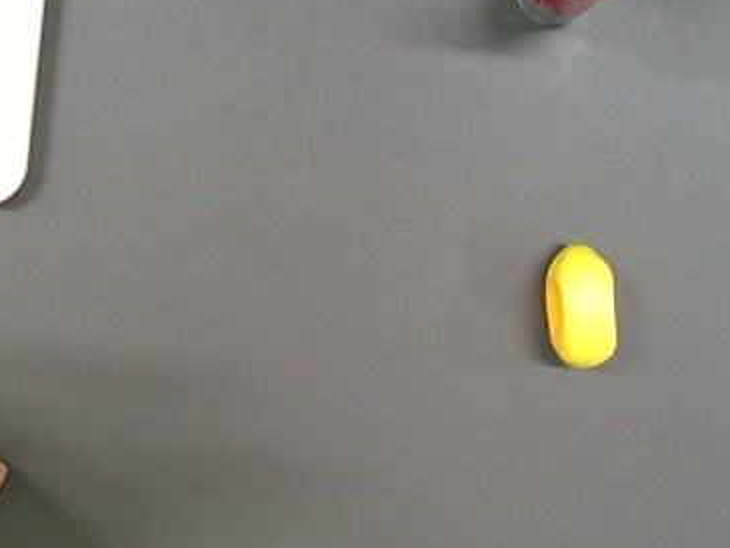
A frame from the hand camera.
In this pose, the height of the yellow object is 2.0 inches.
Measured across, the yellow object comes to 1.7 inches.
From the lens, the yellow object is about 20.1 inches away.
